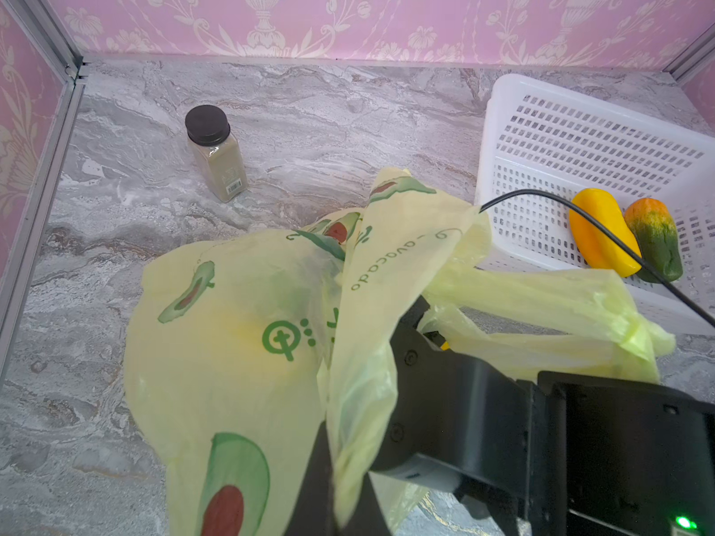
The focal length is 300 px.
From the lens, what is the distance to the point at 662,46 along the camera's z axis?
658mm

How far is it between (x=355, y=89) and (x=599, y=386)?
50.8 centimetres

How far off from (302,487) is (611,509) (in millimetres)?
129

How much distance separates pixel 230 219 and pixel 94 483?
280 mm

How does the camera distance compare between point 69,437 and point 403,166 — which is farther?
point 403,166

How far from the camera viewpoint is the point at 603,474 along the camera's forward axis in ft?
0.42

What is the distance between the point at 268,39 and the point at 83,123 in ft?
1.02

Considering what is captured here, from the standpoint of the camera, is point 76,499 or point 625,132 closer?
point 76,499

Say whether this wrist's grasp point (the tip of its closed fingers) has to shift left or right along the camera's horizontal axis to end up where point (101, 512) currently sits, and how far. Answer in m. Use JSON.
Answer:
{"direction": "left", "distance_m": 0.221}

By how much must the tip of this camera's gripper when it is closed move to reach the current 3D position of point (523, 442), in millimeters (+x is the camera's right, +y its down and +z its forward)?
(69, 12, 25)

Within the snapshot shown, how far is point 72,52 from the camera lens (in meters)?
0.45

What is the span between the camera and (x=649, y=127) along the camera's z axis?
0.42 m

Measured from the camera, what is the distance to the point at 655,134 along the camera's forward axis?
42.9cm

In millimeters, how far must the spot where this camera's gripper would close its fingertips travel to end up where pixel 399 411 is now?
34

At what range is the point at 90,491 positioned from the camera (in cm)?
25.9

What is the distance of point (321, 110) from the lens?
0.48m

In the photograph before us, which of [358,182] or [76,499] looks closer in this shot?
[76,499]

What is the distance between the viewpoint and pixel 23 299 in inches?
12.02

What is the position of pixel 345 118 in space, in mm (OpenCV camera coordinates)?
(-21, -224, 479)

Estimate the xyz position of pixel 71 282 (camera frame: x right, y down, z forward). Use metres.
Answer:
(-0.324, 0.015, 0.319)

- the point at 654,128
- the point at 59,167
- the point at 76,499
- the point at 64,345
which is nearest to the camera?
the point at 76,499

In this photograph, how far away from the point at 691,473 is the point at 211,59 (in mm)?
650

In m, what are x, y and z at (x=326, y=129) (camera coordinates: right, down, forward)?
(-0.050, -0.202, 0.465)

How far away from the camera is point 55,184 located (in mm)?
358

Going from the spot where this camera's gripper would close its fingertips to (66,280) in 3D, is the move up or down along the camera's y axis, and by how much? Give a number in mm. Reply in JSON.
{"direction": "up", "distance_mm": 36}

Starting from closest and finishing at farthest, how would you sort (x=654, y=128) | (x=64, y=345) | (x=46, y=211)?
(x=64, y=345), (x=46, y=211), (x=654, y=128)
